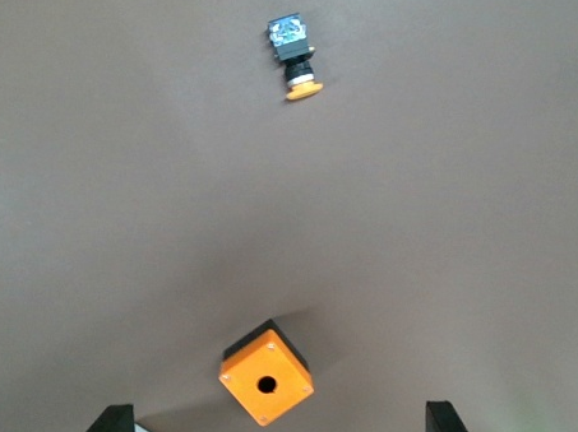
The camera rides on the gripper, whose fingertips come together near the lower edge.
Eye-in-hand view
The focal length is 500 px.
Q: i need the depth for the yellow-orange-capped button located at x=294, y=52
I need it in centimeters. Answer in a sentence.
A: In this image, the depth of the yellow-orange-capped button located at x=294, y=52 is roughly 49.1 centimeters.
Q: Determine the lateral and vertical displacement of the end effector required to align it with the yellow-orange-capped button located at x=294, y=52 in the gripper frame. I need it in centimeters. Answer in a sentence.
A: It's 0.5 centimeters to the left and 20.0 centimeters up in the gripper's frame.
